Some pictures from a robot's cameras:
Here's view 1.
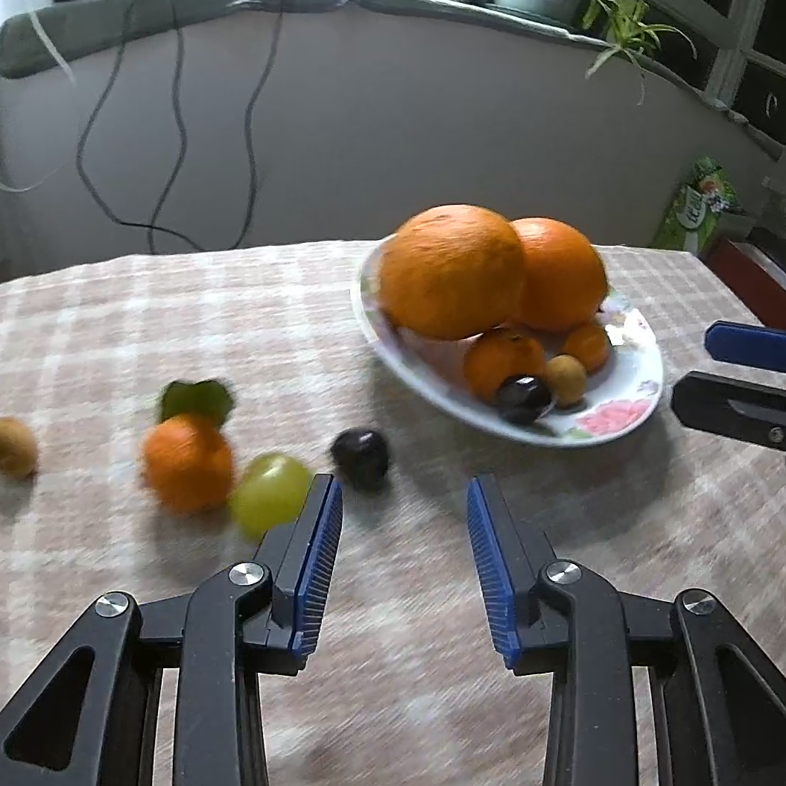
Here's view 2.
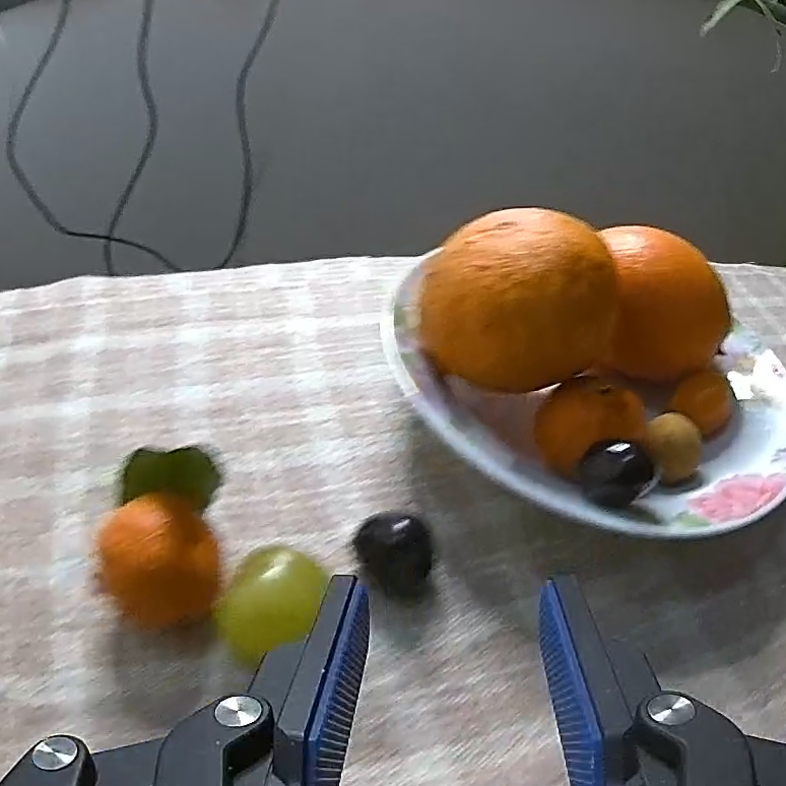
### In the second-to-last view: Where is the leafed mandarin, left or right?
left

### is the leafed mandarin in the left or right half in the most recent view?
left

